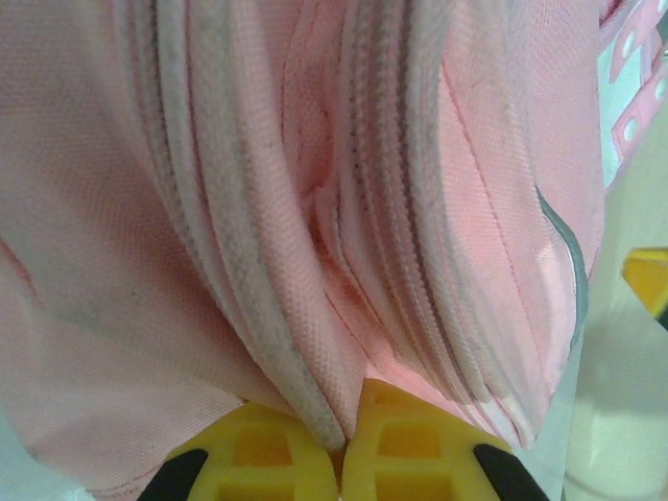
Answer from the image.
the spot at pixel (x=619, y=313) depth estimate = 62 cm
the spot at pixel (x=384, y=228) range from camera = 8 cm
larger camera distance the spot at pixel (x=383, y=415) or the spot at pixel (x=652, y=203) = the spot at pixel (x=652, y=203)
